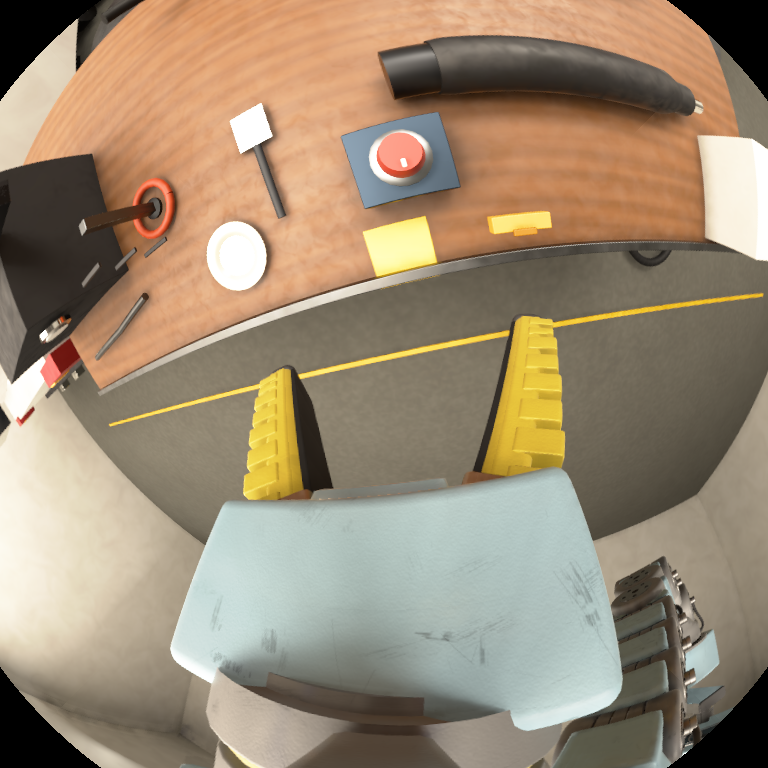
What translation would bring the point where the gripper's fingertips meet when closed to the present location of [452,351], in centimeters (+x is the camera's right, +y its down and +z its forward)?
(36.0, -16.6, 137.7)

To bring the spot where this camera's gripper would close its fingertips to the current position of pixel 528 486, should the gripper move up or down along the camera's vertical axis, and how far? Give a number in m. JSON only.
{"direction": "down", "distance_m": 0.028}

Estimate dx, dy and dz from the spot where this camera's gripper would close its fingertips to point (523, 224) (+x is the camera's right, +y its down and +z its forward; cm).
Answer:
(18.0, -20.6, 17.7)

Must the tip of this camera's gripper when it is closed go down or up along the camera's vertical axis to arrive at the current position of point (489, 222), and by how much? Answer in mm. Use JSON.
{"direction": "up", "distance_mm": 212}

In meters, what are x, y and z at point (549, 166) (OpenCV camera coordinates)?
(0.283, -0.372, 0.335)

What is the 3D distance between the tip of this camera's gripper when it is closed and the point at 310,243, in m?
0.422

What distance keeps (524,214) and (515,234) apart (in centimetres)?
3.3

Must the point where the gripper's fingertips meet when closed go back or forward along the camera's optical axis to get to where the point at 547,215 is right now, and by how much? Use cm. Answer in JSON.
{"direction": "forward", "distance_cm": 16.3}

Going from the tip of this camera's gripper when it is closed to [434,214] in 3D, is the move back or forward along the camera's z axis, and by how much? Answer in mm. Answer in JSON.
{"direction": "forward", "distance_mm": 277}

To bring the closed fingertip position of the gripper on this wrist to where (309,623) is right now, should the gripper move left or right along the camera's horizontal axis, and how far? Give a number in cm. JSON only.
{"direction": "left", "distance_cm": 2.1}

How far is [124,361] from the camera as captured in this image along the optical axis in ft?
2.112

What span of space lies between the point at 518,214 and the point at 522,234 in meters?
0.029

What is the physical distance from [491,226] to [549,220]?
3.43 inches

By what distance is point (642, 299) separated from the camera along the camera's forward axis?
1179mm

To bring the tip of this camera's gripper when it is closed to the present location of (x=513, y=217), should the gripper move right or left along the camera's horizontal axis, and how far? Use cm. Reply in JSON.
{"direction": "right", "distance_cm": 16.4}

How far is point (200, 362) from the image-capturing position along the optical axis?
1.674m

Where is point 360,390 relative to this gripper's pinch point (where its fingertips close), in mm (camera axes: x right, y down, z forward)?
(-150, 49, 1574)

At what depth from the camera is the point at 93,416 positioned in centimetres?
227.5

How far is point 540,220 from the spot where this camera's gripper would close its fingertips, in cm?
34.1

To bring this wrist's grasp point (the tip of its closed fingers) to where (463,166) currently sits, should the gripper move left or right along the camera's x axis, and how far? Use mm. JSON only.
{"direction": "right", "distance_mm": 120}
